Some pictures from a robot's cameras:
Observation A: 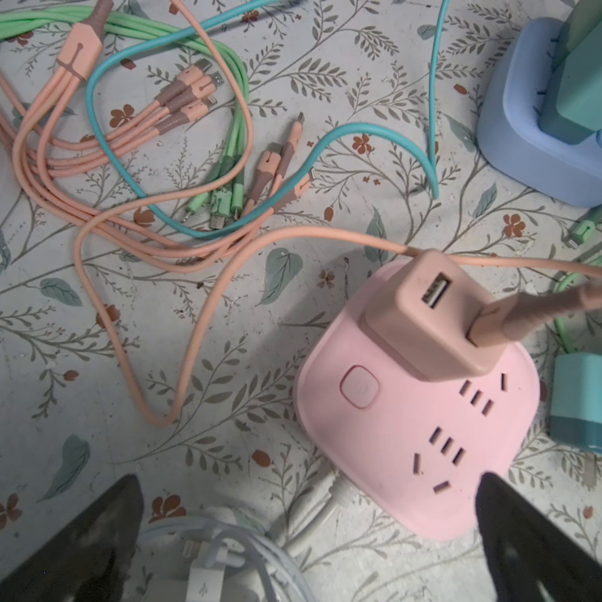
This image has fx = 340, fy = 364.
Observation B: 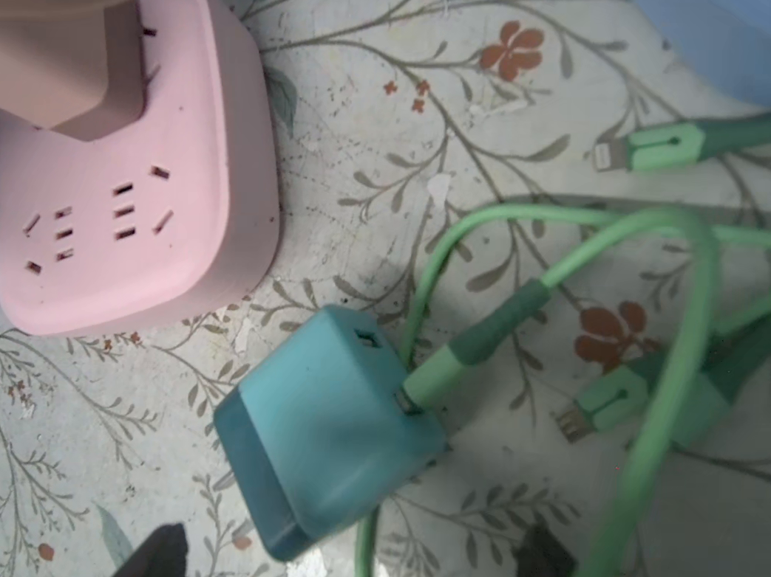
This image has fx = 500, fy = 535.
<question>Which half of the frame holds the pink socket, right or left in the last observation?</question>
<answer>Left.</answer>
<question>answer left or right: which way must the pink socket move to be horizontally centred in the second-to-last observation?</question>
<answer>Left.</answer>
